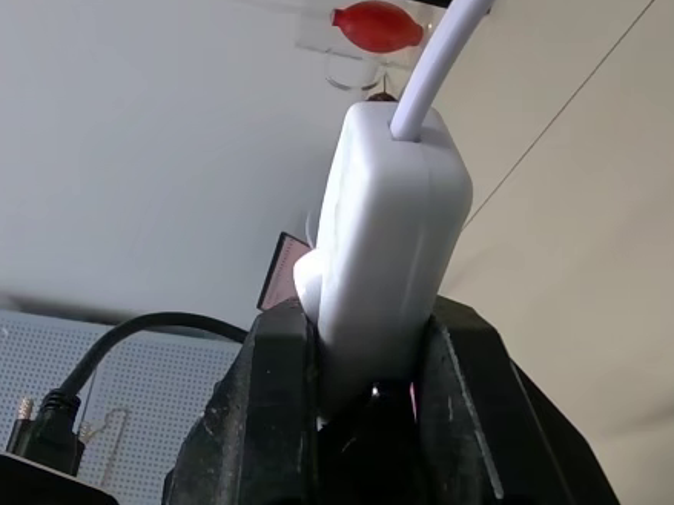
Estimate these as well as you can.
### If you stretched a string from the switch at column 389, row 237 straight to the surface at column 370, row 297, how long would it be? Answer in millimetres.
8 mm

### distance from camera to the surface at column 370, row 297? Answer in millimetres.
74 mm or so.

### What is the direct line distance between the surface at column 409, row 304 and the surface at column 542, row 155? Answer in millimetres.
Roughly 285 mm.

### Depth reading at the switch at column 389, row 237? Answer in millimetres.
Depth: 71 mm.

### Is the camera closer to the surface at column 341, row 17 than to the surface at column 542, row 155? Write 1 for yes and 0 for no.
0

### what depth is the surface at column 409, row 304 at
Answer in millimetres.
It's roughly 76 mm from the lens.

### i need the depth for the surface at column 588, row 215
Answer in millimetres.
284 mm or so.

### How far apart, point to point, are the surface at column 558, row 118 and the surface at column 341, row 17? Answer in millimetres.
~309 mm

